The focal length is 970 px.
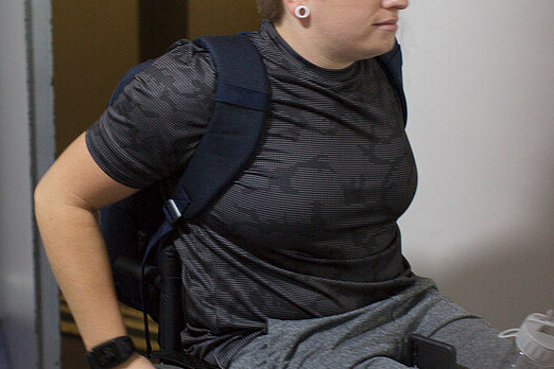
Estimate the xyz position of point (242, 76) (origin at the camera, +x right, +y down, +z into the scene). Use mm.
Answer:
(-41, -128, 1153)

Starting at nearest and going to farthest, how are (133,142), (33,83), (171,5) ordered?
(133,142) → (33,83) → (171,5)

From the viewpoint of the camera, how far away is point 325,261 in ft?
4.04

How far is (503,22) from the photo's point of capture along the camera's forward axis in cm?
167

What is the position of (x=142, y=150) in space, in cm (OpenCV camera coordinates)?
(-16, -4, 115)

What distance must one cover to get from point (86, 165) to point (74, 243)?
0.31 feet

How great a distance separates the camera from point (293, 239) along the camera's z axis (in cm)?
119

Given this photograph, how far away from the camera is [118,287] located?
131 cm

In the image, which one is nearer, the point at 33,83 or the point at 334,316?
the point at 334,316

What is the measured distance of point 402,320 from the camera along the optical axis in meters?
1.29

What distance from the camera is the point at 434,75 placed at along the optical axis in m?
1.75

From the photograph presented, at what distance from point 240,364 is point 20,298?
993mm

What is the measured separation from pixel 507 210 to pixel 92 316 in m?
0.86

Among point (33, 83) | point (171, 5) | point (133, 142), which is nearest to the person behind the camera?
point (133, 142)

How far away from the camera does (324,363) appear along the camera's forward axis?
1.17 metres

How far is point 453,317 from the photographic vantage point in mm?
1329

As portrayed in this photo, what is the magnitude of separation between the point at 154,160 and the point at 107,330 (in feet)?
0.72

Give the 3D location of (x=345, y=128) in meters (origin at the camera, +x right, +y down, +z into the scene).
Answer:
(0.08, -0.07, 1.22)

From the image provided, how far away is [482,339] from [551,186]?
0.50 m

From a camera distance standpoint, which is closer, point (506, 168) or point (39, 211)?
point (39, 211)

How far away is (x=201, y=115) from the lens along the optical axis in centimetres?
115

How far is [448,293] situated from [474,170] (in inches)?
9.6

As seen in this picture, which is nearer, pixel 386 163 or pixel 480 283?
pixel 386 163
